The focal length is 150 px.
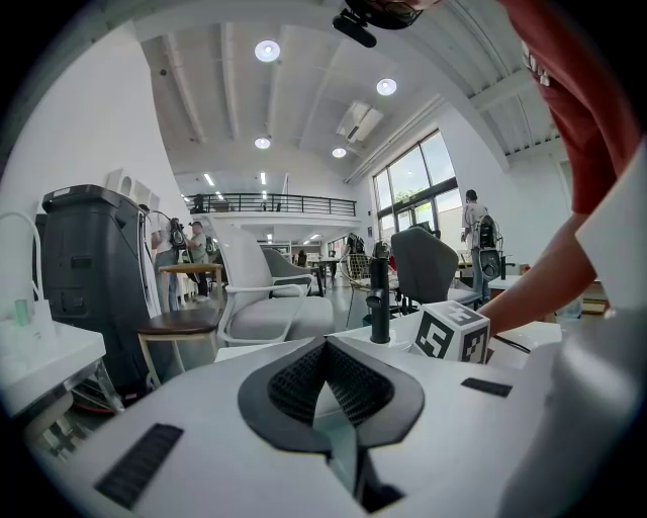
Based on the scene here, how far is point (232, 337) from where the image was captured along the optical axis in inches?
21.40

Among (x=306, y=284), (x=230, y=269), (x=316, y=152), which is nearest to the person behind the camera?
(x=230, y=269)

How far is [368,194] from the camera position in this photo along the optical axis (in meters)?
5.725

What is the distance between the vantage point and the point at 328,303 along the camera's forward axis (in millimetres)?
869

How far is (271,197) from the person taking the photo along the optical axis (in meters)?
5.343

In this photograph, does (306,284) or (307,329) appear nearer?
(307,329)

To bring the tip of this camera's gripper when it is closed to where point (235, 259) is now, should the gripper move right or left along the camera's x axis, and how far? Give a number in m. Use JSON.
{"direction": "left", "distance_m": 0.386}

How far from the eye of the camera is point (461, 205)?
309.3cm

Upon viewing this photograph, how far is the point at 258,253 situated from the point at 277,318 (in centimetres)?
51.7

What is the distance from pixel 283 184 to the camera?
5828 millimetres

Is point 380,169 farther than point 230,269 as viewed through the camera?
Yes

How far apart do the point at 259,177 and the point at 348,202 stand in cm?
376.2

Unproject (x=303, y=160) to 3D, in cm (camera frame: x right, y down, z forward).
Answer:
(-78.3, -407.4, 538.8)

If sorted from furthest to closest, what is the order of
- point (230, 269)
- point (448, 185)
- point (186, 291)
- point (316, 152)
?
point (316, 152) → point (448, 185) → point (186, 291) → point (230, 269)

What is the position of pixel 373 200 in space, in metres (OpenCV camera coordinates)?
(1.982, -2.484, 5.700)

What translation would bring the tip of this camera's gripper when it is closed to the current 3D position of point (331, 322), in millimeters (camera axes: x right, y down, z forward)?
(23, 191, 503)

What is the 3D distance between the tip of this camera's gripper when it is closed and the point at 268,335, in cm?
52.2

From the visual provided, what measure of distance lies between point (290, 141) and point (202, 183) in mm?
3875

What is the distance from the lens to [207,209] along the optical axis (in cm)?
433.1

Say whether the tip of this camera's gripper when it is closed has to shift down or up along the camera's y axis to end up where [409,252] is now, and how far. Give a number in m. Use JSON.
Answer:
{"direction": "up", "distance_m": 0.116}

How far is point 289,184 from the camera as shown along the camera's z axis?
214.01 inches

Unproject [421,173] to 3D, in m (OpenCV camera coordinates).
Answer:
(3.037, -2.804, 3.923)

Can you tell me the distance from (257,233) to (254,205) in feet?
3.410

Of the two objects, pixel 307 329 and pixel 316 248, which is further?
pixel 316 248

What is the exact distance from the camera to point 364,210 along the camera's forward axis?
606.2 centimetres

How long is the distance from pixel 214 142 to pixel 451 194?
309.98 inches

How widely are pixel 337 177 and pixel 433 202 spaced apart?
3932 millimetres
